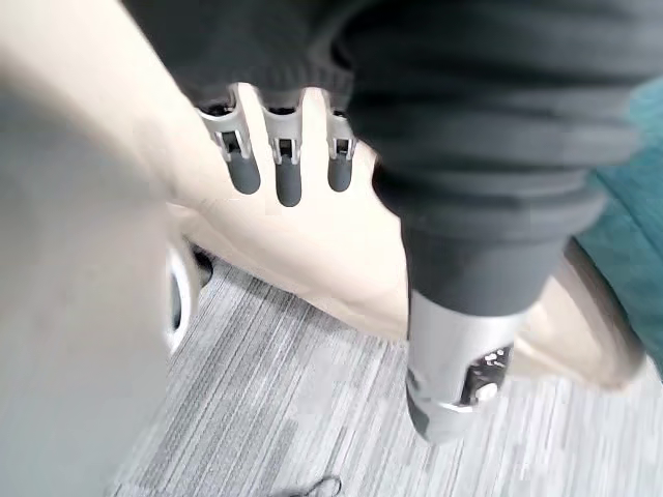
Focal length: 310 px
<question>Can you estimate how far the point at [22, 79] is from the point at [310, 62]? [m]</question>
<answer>Roughly 0.224 meters in a straight line.</answer>
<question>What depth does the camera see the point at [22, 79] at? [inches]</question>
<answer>7.1 inches from the camera.</answer>
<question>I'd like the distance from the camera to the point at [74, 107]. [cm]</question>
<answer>Roughly 19.2 centimeters from the viewpoint.</answer>
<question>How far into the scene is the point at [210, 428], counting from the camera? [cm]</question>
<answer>Around 56.7 centimeters.</answer>
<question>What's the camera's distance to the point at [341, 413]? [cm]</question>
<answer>I'd say 69.6 centimeters.</answer>
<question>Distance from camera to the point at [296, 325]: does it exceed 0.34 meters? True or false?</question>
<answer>True.</answer>
